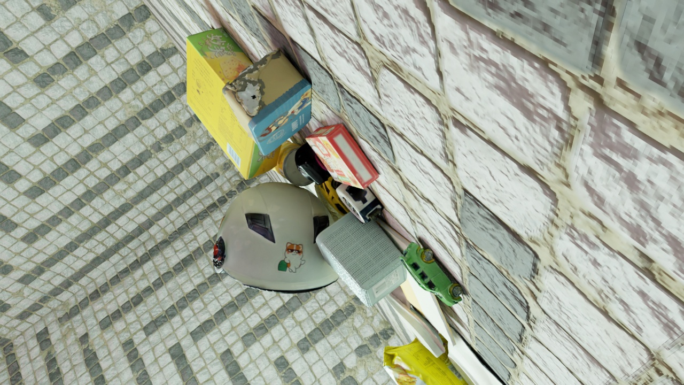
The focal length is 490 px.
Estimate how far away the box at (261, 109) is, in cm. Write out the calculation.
Opposite edges: (246, 67), (295, 133)
Actual size: about 10.3 cm
Size in pixels = sqrt((295 - 246)^2 + (133 - 67)^2) = 82 px
Distance = focal length * actual size / size in pixels = 490 * 10.3 / 82 = 61.5 cm
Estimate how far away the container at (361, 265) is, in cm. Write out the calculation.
Opposite edges: (336, 221), (390, 292)
Actual size: about 13.4 cm
Size in pixels = sqrt((390 - 336)^2 + (292 - 221)^2) = 89 px
Distance = focal length * actual size / size in pixels = 490 * 13.4 / 89 = 73.8 cm
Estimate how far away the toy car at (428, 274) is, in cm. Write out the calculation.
Opposite edges: (408, 245), (456, 303)
Actual size: about 9.2 cm
Size in pixels = sqrt((456 - 408)^2 + (303 - 245)^2) = 75 px
Distance = focal length * actual size / size in pixels = 490 * 9.2 / 75 = 60.1 cm
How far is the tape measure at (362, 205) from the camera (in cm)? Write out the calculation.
Opposite edges: (340, 184), (370, 220)
Actual size: about 6.6 cm
Size in pixels = sqrt((370 - 340)^2 + (220 - 184)^2) = 47 px
Distance = focal length * actual size / size in pixels = 490 * 6.6 / 47 = 68.8 cm
